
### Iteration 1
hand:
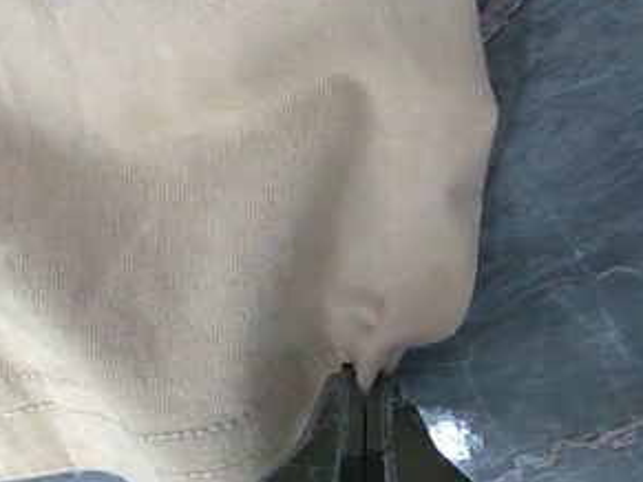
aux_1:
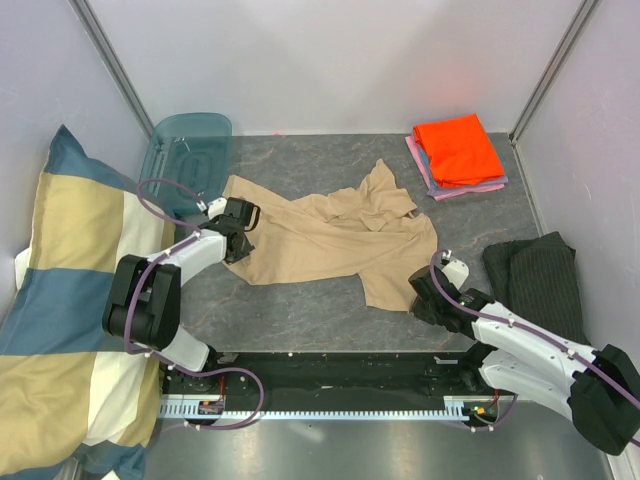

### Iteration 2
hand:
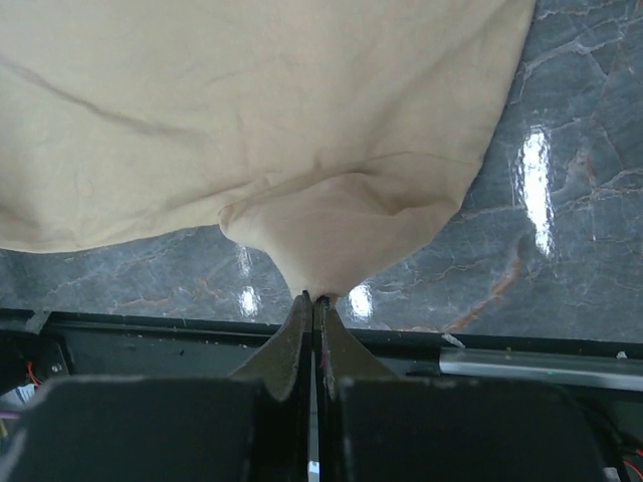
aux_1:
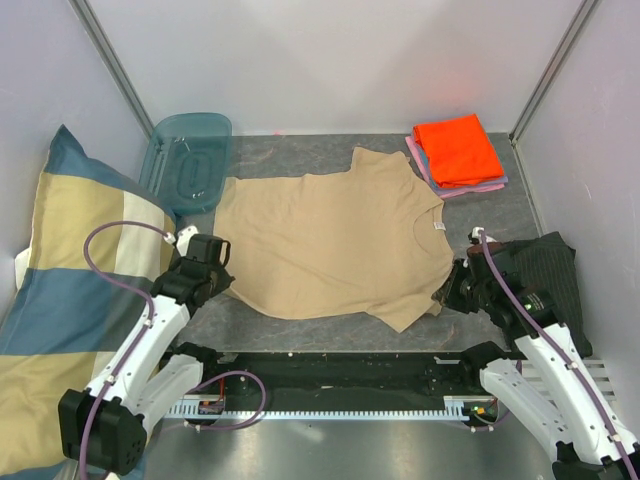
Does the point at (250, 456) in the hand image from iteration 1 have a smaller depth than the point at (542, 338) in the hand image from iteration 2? Yes.
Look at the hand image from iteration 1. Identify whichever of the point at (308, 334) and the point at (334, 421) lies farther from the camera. The point at (308, 334).
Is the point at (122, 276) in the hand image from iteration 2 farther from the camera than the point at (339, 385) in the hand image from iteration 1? Yes.
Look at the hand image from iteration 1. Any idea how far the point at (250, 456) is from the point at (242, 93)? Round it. 6 centimetres.
